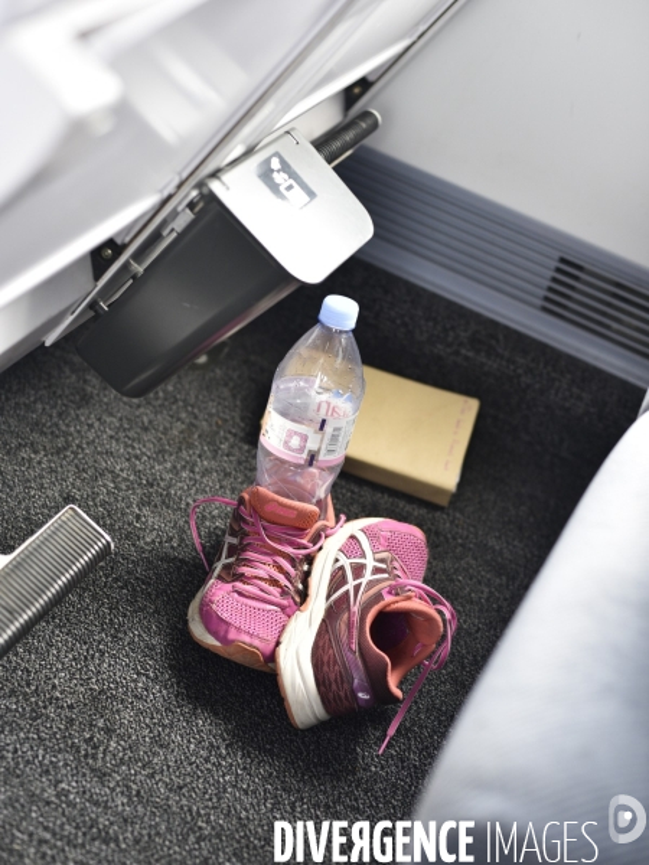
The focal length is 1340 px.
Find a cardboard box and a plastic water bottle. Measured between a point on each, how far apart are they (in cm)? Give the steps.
Cardboard box: pixel (411, 436), depth ≈ 139.6 cm
Plastic water bottle: pixel (313, 408), depth ≈ 126.2 cm
Offset across the image ≈ 10.4 cm
Depth offset = 139.6 − 126.2 = 13.4 cm
Total distance = √(offset across the image² + depth offset²) = √(10.4² + 13.4²) = 17.0 cm
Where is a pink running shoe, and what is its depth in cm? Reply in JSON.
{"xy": [362, 626], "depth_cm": 111.6}
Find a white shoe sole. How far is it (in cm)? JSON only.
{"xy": [306, 636], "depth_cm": 114.9}
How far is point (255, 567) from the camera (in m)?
1.184
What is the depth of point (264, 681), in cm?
117.7
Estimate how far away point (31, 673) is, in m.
1.125
